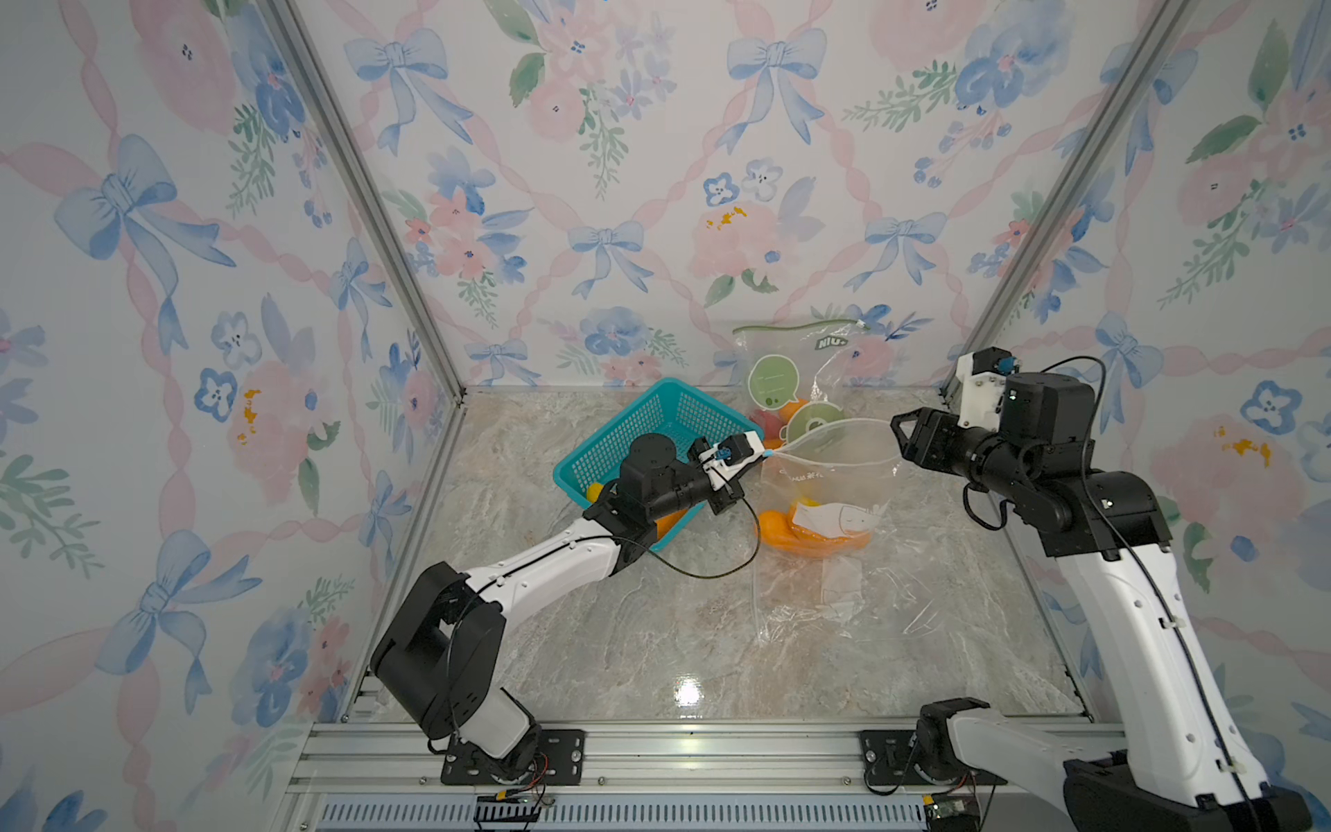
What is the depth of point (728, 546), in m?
0.981
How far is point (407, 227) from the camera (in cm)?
95.2
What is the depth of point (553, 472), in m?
0.953
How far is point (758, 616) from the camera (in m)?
0.877
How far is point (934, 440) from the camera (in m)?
0.579
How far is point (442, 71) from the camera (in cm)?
77.1
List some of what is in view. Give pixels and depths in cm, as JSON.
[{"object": "clear zip-top bag green print", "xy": [782, 365], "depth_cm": 97.5}]
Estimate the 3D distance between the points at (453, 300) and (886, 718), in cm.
110.4
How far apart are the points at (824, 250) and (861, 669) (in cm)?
75.5
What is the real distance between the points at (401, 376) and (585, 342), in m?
0.383
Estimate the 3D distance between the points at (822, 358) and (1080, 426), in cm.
55.8
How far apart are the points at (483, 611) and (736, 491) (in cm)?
34.8
